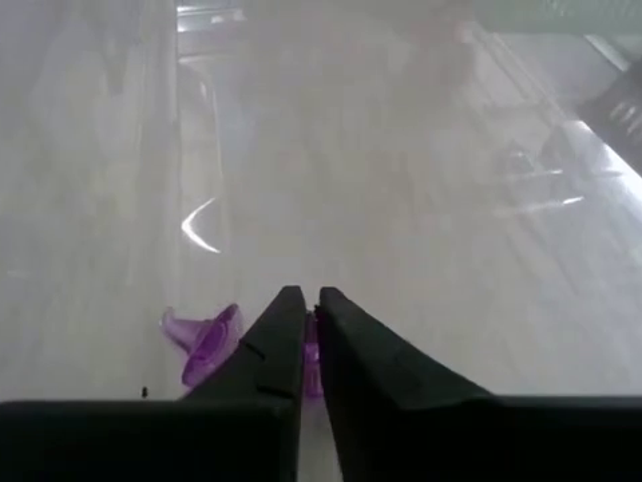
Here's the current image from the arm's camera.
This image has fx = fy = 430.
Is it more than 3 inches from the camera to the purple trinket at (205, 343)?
Yes

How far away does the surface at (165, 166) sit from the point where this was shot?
I'd estimate 15.9 centimetres.

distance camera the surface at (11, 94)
17.9 centimetres from the camera.

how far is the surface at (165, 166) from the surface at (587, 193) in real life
The distance is about 15.5 centimetres.

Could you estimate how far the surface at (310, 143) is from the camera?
17.2 centimetres or so.

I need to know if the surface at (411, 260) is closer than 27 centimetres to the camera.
Yes

